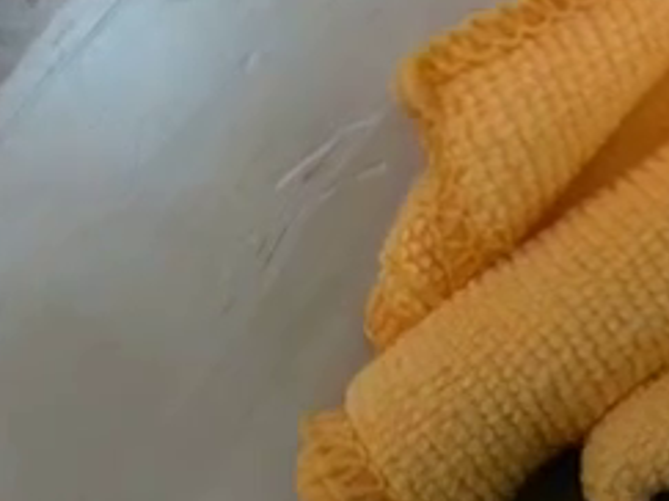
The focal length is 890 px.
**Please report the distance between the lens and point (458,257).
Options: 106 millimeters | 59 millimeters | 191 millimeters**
106 millimeters

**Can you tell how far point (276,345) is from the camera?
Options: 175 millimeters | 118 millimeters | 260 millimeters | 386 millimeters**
118 millimeters

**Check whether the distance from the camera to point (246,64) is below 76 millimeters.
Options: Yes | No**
No

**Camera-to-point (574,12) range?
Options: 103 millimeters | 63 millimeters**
103 millimeters

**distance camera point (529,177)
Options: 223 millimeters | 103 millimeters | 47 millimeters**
103 millimeters

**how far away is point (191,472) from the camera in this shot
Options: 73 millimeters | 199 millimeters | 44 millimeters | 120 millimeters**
120 millimeters

